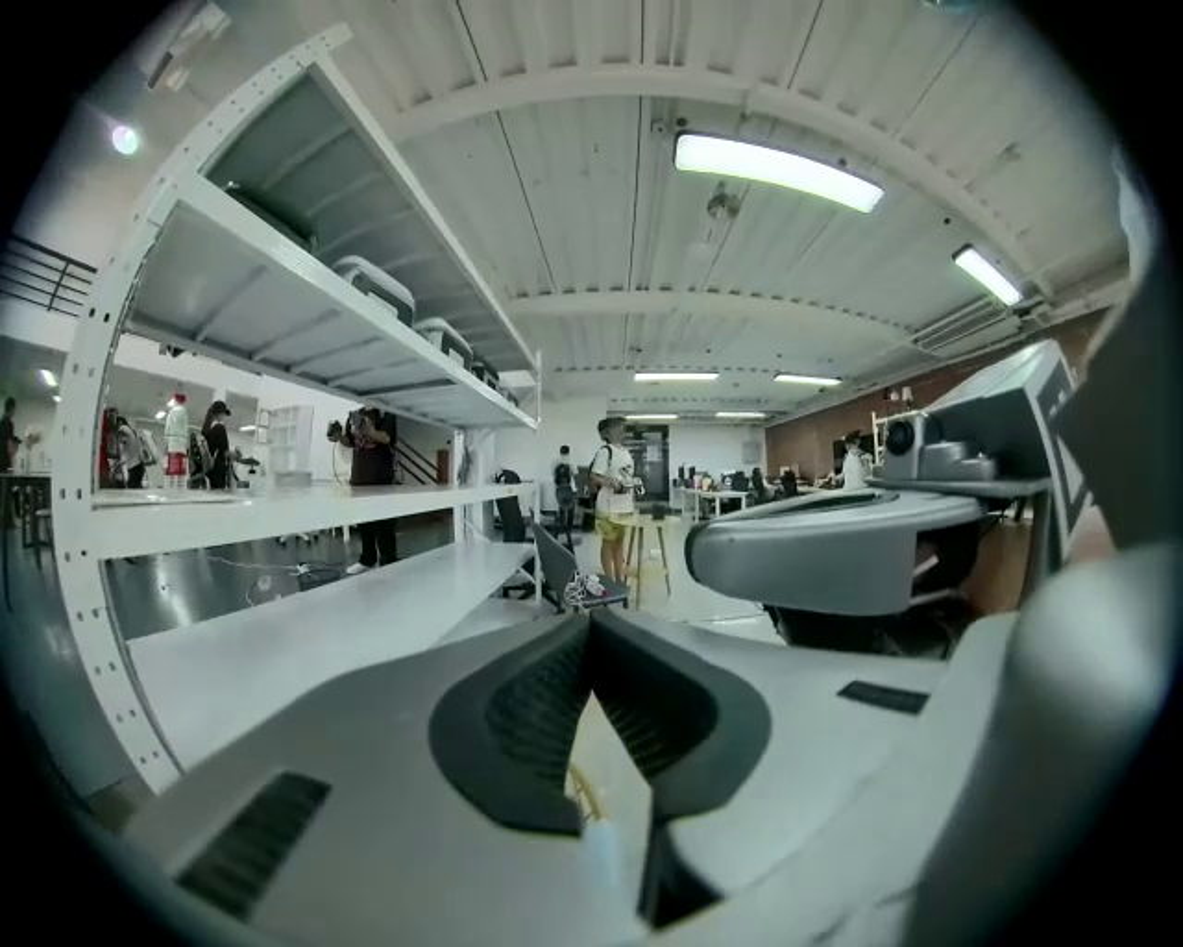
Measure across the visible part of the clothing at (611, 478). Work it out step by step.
True span ≈ 64.2 cm
Edge pixels: (611, 444), (611, 515)
Span in pixels = 515 − 444 = 71 px
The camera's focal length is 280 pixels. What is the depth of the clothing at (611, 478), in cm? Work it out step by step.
Distance from the camera = focal length × true span ÷ span in pixels = 280 × 64.2 ÷ 71 = 253.2 cm
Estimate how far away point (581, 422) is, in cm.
542.1
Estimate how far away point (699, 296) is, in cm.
245.6
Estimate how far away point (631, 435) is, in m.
5.720
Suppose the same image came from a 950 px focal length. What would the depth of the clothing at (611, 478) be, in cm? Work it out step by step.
Distance from the camera = focal length × true span ÷ span in pixels = 950 × 64.2 ÷ 71 = 859.0 cm
